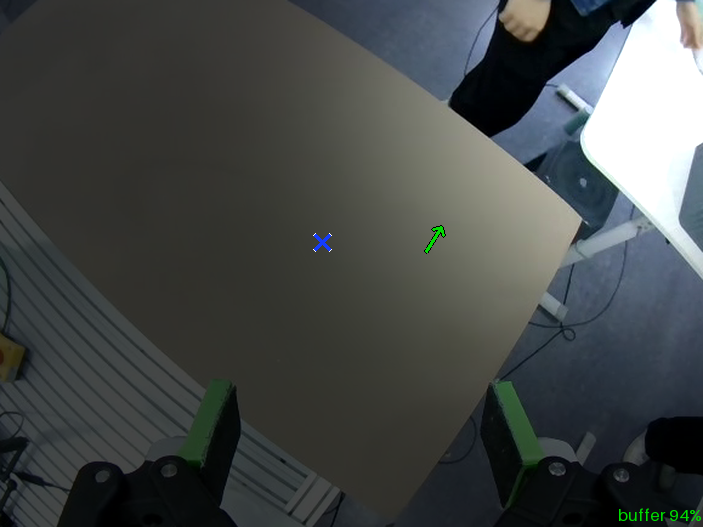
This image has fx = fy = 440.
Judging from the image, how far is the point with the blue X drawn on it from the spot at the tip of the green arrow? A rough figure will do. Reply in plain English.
It's about 0.19m.
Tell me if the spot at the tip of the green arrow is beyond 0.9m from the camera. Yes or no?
No.
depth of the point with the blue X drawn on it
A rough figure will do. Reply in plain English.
0.64m or so.
